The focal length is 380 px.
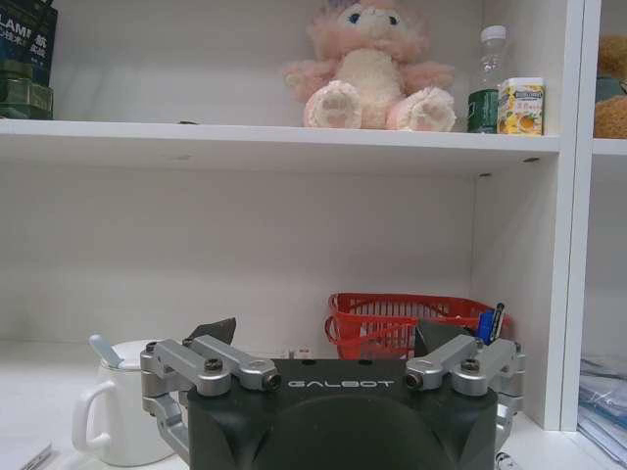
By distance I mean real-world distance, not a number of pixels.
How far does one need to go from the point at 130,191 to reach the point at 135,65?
0.229 metres

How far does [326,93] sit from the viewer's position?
45.6 centimetres

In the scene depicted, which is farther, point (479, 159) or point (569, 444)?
point (479, 159)

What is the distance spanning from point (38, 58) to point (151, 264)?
0.409m

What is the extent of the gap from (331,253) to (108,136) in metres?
0.394

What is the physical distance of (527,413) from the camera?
1.581ft

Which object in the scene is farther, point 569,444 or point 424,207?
point 424,207

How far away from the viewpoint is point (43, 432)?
1.345ft

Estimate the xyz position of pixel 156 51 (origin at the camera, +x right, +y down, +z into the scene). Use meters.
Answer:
(-0.276, -0.336, 0.685)

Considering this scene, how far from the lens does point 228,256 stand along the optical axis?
2.267 feet

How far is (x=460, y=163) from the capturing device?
1.746 feet

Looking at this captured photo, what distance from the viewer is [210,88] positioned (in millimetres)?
685

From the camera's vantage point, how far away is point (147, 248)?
694mm

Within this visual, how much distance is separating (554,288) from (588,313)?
13.00 inches

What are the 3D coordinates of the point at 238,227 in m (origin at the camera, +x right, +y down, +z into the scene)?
(-0.127, -0.018, 0.689)

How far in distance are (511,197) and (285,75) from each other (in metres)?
0.373

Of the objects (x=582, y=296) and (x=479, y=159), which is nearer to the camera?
(x=582, y=296)

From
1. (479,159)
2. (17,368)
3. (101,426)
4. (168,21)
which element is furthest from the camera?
(168,21)

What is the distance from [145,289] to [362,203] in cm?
42.4

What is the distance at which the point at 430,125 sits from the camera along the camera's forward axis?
47.0 centimetres

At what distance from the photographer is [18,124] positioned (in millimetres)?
455

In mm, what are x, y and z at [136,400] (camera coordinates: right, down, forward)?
(-158, 150, 349)

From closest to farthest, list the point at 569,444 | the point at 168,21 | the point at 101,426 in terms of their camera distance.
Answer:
the point at 101,426, the point at 569,444, the point at 168,21
